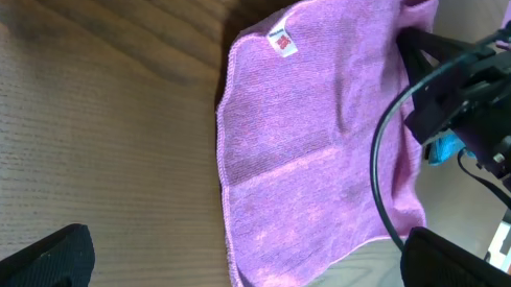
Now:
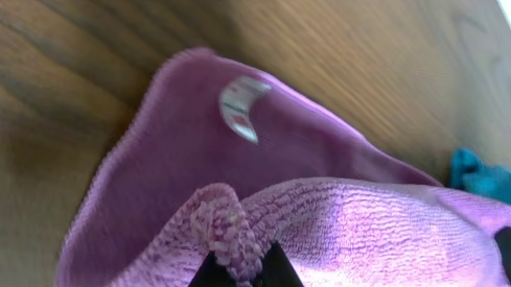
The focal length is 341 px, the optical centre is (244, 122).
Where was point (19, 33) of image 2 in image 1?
[146, 32]
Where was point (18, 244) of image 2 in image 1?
[155, 154]
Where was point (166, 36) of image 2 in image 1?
[231, 15]
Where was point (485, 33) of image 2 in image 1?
out of view
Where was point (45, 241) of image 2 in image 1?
[168, 152]
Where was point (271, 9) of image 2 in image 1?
out of view
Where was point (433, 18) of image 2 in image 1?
out of view
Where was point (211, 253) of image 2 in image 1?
on the gripper
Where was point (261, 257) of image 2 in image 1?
on the gripper
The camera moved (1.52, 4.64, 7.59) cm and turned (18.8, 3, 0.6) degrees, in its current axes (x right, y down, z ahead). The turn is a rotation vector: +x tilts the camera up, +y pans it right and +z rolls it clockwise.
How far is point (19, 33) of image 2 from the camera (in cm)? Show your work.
Same point in image 1: (146, 32)
Lens distortion: small
Corrected for the turn = (146, 32) rotated by (-18.8, -3, -0.6) degrees = (129, 147)
Parallax in y = 147 − 33 = 114 px
Pixels from centre = 147 − 122 = 25 px
Depth = (focal length × move down − pixels from centre × move ahead) / parallax = (341 × 4.64 − 25 × 7.59) / 114 = (1582.24 − 189.75) / 114 = 1392.49 / 114 = 12.2 cm
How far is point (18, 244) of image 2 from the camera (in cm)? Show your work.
Same point in image 1: (155, 154)
Lens distortion: small
Corrected for the turn = (155, 154) rotated by (-18.8, -3, -0.6) degrees = (127, 278)
Parallax in x = 127 − 18 = 109 px
Pixels from centre = 127 − 244 = -117 px
Depth = (focal length × move right − pixels from centre × move ahead) / parallax = (341 × 1.52 − (-117) × 7.59) / 109 = (518.32 − (-888.03)) / 109 = 1406.35 / 109 = 12.9 cm
